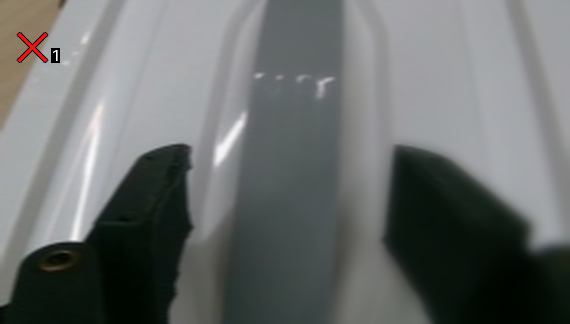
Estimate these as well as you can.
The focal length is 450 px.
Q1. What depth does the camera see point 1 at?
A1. about 329 mm

